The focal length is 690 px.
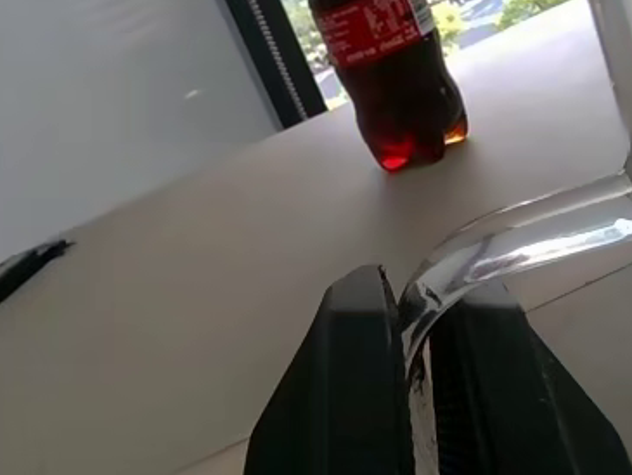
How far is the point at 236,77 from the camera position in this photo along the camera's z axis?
2.668ft

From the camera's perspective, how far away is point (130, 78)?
79.7 cm

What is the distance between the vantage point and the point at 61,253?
0.530m

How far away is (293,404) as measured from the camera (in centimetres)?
7.0

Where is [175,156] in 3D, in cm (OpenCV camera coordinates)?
(-16.5, -9.6, 82.0)

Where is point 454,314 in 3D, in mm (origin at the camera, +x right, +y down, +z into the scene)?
(16, 9, 77)

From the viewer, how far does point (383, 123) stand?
374 millimetres

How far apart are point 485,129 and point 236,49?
1.608 feet

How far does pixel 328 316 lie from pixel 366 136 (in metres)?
0.317

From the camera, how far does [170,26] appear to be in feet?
2.597

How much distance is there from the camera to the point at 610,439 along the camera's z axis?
6.5cm

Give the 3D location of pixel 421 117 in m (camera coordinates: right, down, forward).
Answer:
(0.057, -0.065, 0.365)

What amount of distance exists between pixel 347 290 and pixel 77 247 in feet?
1.596

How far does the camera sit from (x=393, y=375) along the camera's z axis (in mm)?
69

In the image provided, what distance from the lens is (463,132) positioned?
14.95 inches

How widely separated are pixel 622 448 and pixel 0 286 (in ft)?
1.599
